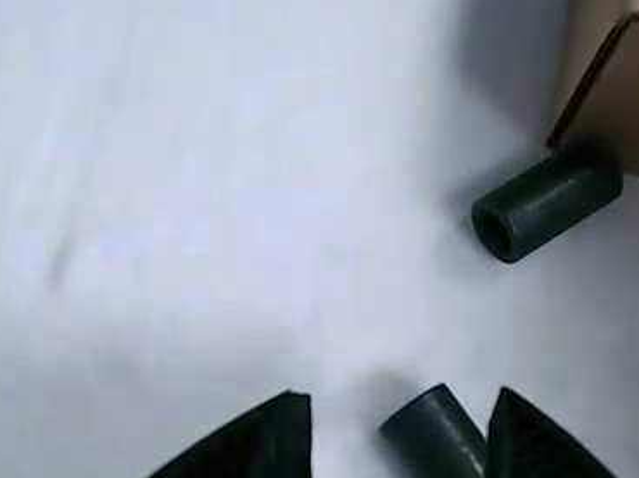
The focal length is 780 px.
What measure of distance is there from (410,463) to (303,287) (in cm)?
5.1

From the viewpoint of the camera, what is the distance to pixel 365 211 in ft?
0.65

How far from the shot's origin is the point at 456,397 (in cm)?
16.6

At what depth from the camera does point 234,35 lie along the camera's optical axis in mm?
221

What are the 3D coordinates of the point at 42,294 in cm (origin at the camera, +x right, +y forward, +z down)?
(-6.5, 18.5, 1.3)

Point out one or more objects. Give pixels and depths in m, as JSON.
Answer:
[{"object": "loose sleeve", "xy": [442, 468], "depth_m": 0.155}]

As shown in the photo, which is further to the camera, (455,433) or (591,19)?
(591,19)

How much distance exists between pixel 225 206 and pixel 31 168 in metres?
0.05

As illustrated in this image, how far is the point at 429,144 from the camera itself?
0.21 meters

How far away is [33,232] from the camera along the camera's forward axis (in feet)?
0.63

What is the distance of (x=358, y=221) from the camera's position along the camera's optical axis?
0.646 ft

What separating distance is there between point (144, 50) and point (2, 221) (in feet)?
0.20

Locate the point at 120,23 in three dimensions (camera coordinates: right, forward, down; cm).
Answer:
(-5.4, 22.1, -5.9)

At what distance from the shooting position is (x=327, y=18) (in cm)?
22.5

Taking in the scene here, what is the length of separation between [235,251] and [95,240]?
0.110 ft

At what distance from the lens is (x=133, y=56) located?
0.22 meters

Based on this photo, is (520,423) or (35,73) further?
(35,73)
